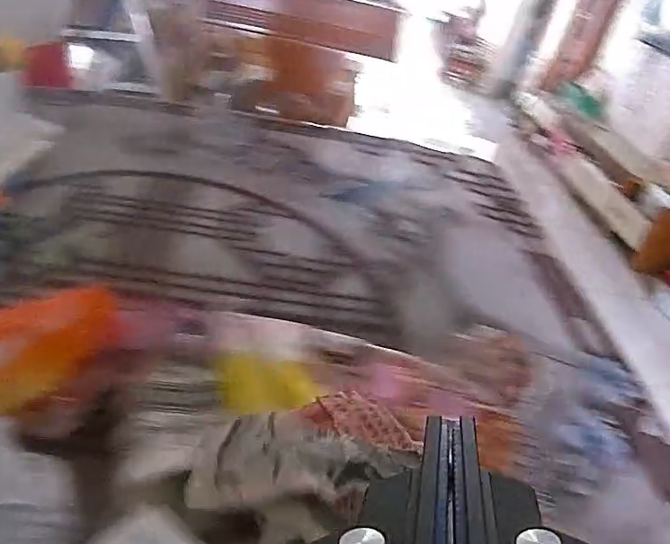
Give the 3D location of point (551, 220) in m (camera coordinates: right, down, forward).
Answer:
(1.125, -0.278, 2.738)

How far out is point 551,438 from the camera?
374 millimetres

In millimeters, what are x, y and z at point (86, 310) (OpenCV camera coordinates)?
(-129, 18, 264)

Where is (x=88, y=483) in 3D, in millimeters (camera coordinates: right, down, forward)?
(-125, 99, 238)

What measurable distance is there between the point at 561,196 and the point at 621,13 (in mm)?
1650

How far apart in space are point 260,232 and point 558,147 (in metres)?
3.301

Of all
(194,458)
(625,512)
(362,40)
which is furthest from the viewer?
(362,40)

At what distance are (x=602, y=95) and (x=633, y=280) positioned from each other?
5.863ft

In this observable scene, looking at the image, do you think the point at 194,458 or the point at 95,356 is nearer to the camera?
the point at 194,458

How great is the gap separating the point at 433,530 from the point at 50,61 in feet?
3.814

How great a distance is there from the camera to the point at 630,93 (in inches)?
124.51

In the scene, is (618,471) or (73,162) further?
(73,162)

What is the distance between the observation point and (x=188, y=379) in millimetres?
296

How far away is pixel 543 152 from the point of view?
3538mm

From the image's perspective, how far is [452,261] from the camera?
563mm

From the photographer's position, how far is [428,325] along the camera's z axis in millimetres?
460

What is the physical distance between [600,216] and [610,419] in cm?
275.1

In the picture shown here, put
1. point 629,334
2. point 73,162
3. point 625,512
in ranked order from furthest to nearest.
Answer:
point 629,334
point 73,162
point 625,512

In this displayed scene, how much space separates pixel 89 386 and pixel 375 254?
31.9cm

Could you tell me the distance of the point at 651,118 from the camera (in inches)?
116.08

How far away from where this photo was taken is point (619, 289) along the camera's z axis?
2.262 metres

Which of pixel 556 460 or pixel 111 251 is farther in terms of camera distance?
pixel 111 251

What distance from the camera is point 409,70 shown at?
0.806 metres
